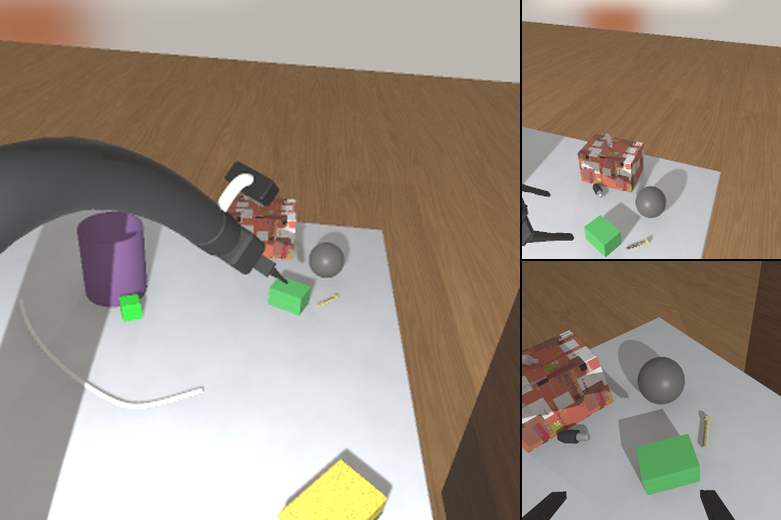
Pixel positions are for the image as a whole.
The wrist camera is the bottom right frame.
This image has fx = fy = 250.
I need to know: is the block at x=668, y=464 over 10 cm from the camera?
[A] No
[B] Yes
B
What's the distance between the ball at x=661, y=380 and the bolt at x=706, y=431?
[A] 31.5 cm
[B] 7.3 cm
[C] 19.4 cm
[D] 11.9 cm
B
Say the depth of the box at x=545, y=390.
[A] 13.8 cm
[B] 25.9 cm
B
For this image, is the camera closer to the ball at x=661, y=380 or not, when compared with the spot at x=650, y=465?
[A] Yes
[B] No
B
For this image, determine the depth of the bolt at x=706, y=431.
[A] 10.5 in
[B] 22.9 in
A
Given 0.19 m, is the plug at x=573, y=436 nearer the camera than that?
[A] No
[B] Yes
A
